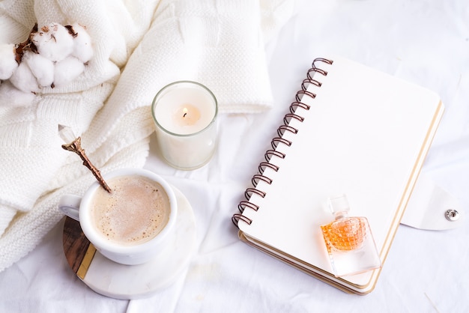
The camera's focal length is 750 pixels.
Do you know how wide the spiral notebook is?
Answer:
About 14.8 centimeters
Planning a pinch grasp on the gold spiral binding: how wide is it?
Answer:
About 1.8 centimeters
How wide is the perfume bottle from the gripper's point of view?
Answer:
About 4.3 centimeters
What's the real length of the spiral notebook, longest dimension?
Answer:
About 21.2 centimeters
Can I get the width of the glass candle holder?
Answer:
About 5.8 centimeters
The marble coaster less wide than 28 centimeters? Yes or no?
Answer:
Yes
What is the longest dimension of the perfume bottle?
Answer:
About 7.3 centimeters
What's the grasp width for the white coffee cup?
Answer:
About 8.4 centimeters
